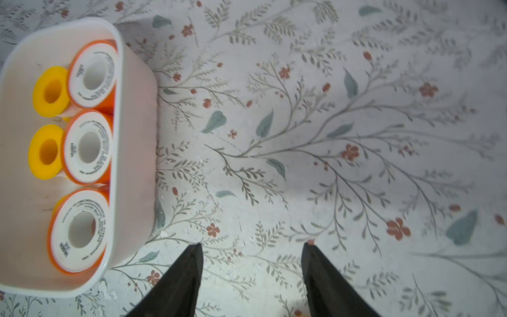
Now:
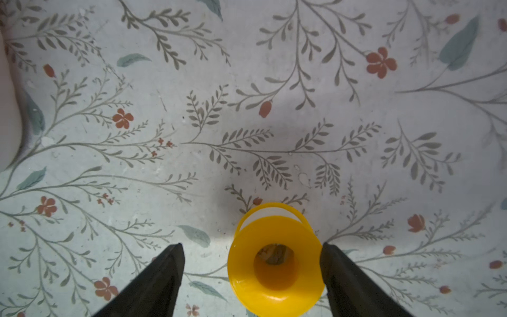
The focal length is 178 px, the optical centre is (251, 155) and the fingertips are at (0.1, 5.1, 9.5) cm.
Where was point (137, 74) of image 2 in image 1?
[226, 203]
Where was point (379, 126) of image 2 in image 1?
[396, 276]
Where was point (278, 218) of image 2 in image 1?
out of view
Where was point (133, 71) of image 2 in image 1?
[224, 201]
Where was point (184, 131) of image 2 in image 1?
[251, 247]
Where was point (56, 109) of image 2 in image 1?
[174, 215]
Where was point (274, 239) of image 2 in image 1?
out of view
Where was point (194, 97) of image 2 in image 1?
[261, 226]
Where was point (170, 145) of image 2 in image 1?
[240, 255]
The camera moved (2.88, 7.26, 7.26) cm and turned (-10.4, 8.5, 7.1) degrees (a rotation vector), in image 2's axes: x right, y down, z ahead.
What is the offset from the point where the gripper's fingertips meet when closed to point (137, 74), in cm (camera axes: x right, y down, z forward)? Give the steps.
Same point in image 1: (226, 203)
Lens distortion: small, but non-square pixels can throw off triangulation
Depth ≈ 12.6 cm
Right of the camera ≈ -8.1 cm
Down from the camera ≈ -5.3 cm
From the fingertips = (right, down, depth) - fingertips = (-8.1, -5.3, 12.6) - (0.1, 5.1, 9.5) = (-8.2, -10.4, 3.1) cm
Would closing now pinch that exact spot? no
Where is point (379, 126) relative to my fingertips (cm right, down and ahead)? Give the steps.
Same point in image 1: (396, 276)
Lens distortion: small, but non-square pixels can throw off triangulation
Depth ≈ 12.0 cm
Right of the camera ≈ 8.7 cm
Down from the camera ≈ -1.8 cm
From the fingertips = (right, down, depth) - fingertips = (8.7, -1.8, 12.0) - (0.1, 5.1, 9.5) = (8.6, -6.9, 2.5) cm
Would closing now pinch that exact spot? no
